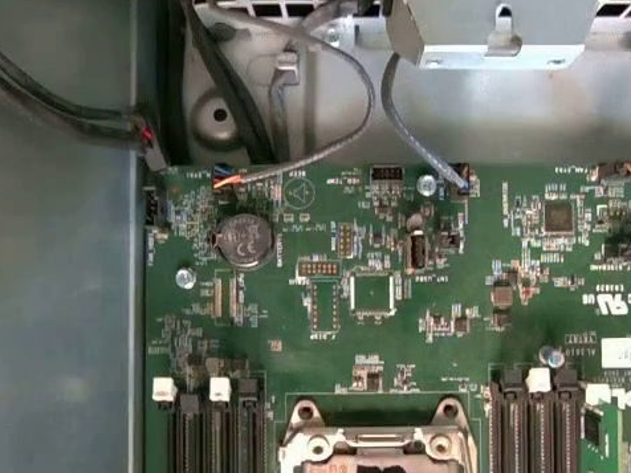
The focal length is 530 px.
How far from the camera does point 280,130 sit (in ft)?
0.741

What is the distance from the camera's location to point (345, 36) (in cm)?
22.6

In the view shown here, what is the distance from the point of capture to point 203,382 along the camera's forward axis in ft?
0.669

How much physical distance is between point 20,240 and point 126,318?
0.226ft

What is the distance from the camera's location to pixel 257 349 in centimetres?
20.4

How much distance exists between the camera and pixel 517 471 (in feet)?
0.623

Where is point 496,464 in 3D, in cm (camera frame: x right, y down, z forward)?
(7.0, 8.8, 19.1)

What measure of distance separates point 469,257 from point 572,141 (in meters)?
0.071

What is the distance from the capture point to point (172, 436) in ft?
0.649

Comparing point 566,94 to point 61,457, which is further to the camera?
point 566,94

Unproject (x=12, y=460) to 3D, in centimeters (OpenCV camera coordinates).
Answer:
(-7.4, 5.5, 13.0)

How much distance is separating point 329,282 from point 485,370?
0.070 m

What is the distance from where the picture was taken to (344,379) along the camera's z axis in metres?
0.201

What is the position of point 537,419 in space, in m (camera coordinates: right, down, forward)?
(0.085, 0.070, 0.190)

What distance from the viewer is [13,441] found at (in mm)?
131

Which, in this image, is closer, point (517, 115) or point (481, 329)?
point (481, 329)

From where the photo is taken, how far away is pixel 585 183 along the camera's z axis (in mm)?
202

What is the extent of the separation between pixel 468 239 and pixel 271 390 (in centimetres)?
9.7

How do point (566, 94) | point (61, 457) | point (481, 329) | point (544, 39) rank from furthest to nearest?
point (566, 94)
point (481, 329)
point (61, 457)
point (544, 39)

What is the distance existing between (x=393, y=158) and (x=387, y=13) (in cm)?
7.1

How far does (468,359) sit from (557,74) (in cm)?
12.7

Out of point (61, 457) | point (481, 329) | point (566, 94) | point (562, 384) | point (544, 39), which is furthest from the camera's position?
point (566, 94)

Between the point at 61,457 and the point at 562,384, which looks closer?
the point at 61,457
